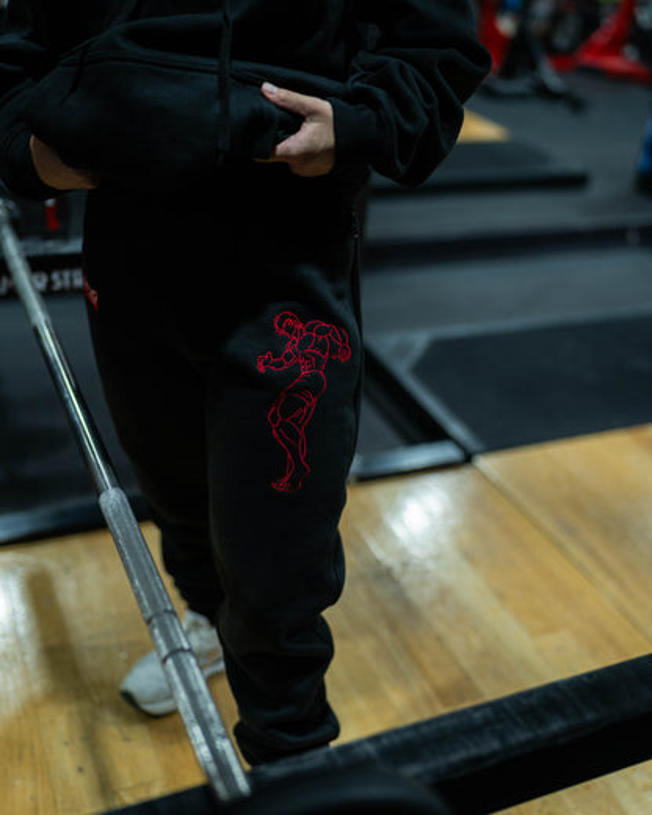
Query: Estimate the camera's range to the hoodie pocket at (162, 107). No need to be exact.
Result: Roughly 6 feet.
Query: Estimate the camera's range to the sneaker sole at (170, 699). No need to be exact.
Result: Roughly 8 feet.
Query: Estimate the camera's range to the white sneaker at (152, 673). No need to be exact.
Result: Roughly 8 feet.
Query: Estimate the camera's range to the black sweatpants at (239, 414). No need to be exact.
Result: Roughly 6 feet.
Query: Estimate the camera's range to the point at (132, 248). No need to be exact.
Result: Roughly 6 feet.
Query: Estimate the camera's range to the point at (555, 513). No need to be exact.
Result: Roughly 10 feet.
